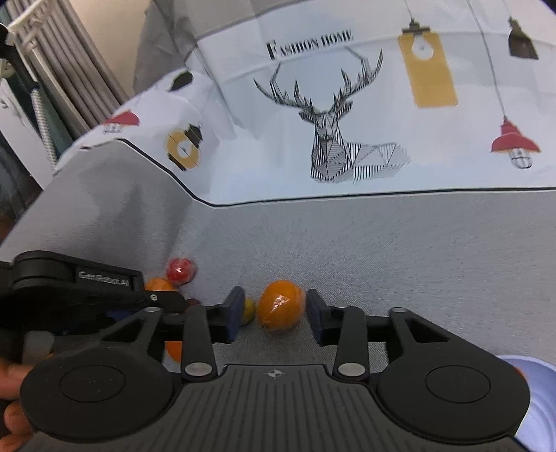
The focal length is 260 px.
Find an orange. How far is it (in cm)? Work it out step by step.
Position in the image: (280, 309)
Endpoints: (279, 330), (283, 280)
Apparent size = √((283 - 279)² + (330 - 280)²) = 50 px
Physical size ≈ 4.0 cm
Depth = focal length × physical size / apparent size = 260 × 4.0 / 50 = 20.8 cm
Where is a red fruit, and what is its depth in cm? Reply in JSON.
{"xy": [180, 272], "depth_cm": 27.1}
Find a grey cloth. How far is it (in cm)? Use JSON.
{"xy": [468, 261], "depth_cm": 17.4}
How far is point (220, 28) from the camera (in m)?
0.314
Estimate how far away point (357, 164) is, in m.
0.298
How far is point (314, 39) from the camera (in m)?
0.294
